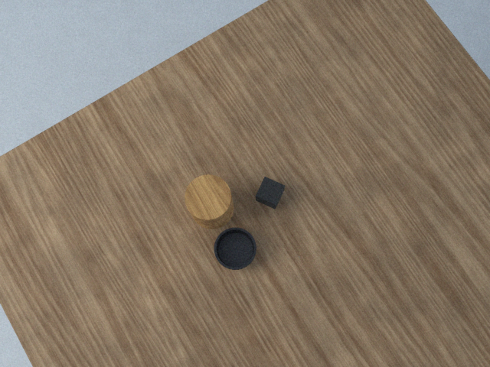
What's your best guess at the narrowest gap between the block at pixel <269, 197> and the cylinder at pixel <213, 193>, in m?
0.034

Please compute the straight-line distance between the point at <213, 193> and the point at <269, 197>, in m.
0.090

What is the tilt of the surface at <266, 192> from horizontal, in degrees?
0

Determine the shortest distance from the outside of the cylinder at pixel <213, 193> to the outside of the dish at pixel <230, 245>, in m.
0.011

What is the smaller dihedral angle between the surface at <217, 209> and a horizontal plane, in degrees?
0

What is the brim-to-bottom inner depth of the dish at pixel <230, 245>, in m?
0.017

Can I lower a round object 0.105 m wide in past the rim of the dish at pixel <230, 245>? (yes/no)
no

